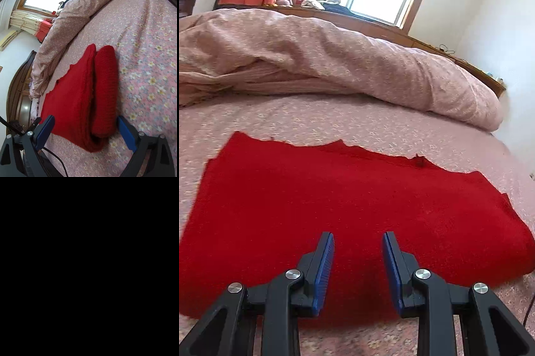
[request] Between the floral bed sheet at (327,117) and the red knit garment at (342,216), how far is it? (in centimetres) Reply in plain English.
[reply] Going straight from the red knit garment at (342,216) to the floral bed sheet at (327,117) covers 25 cm.
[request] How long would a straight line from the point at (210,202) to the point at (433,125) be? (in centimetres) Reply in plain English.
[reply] The direct distance between the point at (210,202) and the point at (433,125) works out to 52 cm.
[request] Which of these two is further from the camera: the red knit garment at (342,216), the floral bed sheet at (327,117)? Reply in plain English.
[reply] Checking the red knit garment at (342,216) against the floral bed sheet at (327,117), the farther from the camera turns out to be the floral bed sheet.
